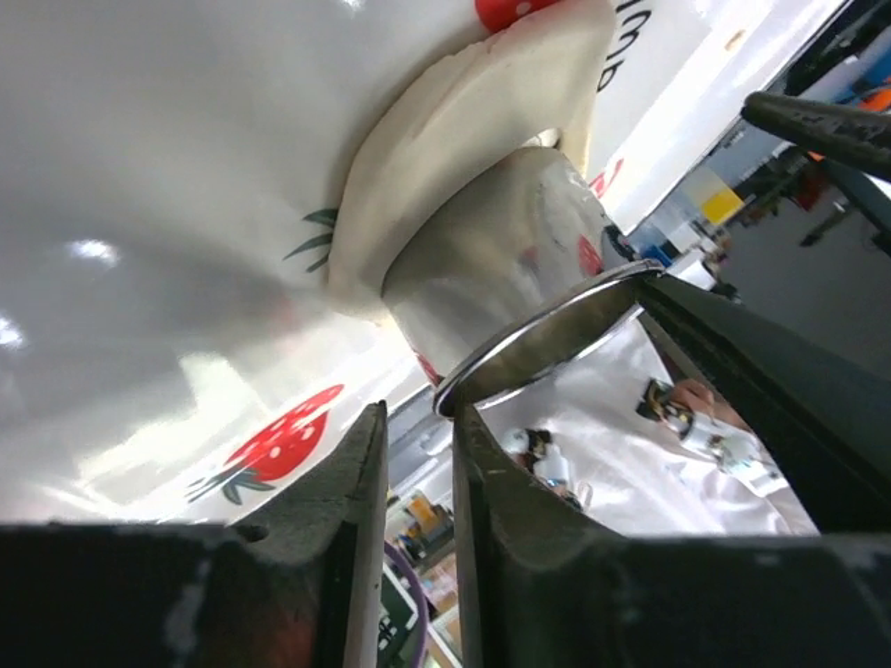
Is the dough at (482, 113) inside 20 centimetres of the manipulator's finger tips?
Yes.
